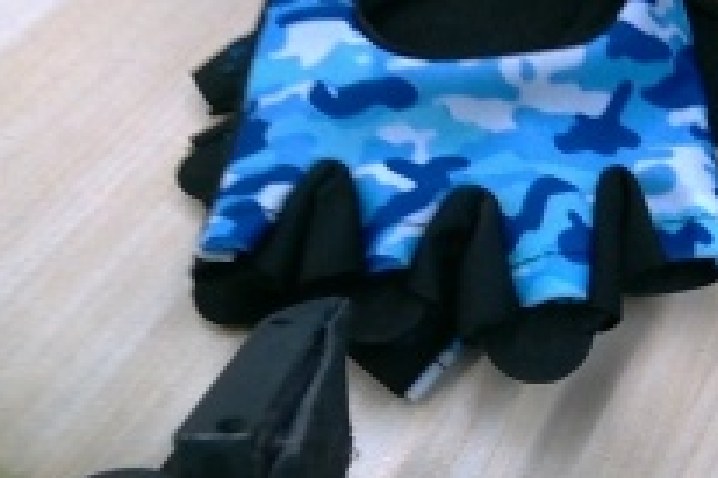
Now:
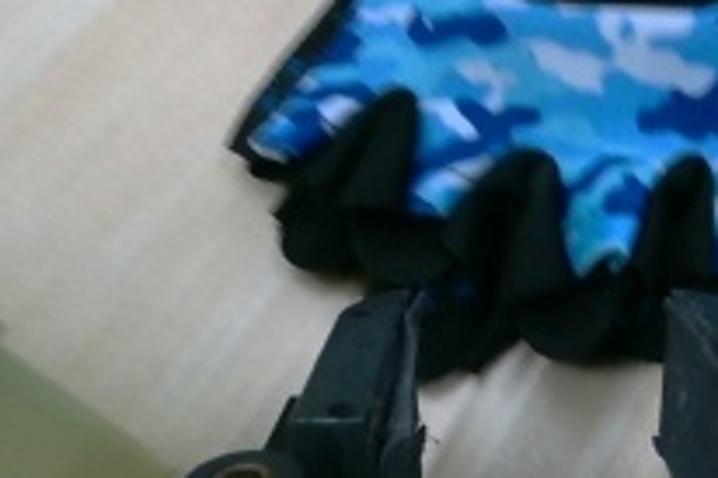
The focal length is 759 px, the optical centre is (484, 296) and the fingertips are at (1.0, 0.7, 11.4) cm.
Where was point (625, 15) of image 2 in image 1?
[523, 59]
